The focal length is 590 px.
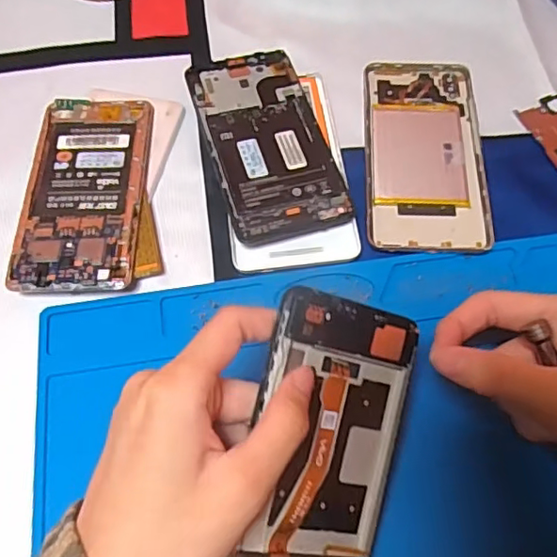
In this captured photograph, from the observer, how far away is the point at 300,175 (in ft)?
1.20

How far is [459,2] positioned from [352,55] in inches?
3.75

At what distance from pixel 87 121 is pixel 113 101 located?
2.4 centimetres

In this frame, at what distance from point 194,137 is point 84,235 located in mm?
105

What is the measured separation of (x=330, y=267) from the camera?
0.35 m

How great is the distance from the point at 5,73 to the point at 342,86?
245 millimetres

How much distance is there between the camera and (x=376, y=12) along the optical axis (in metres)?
0.44

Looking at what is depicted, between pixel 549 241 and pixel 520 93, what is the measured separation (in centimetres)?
12.1

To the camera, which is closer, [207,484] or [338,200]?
[207,484]

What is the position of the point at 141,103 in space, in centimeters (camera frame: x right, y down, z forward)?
(-9.2, -11.7, 39.3)

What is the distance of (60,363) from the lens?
324mm

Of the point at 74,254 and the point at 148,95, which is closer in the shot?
the point at 74,254

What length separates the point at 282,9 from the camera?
0.45m

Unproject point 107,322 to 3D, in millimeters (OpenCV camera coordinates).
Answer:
(-97, 25, 334)

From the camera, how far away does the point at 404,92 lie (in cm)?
40.9

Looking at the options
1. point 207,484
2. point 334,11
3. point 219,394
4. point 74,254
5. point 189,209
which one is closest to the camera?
point 207,484

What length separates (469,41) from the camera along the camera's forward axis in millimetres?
427

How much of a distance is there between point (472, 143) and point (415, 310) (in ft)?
0.42

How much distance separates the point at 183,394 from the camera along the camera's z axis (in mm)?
202

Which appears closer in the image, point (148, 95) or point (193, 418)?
point (193, 418)

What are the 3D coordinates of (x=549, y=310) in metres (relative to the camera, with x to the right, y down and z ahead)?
(0.119, 0.014, 0.258)

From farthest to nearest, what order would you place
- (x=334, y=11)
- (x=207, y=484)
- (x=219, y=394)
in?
(x=334, y=11)
(x=219, y=394)
(x=207, y=484)

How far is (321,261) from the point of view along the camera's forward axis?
35.1 cm
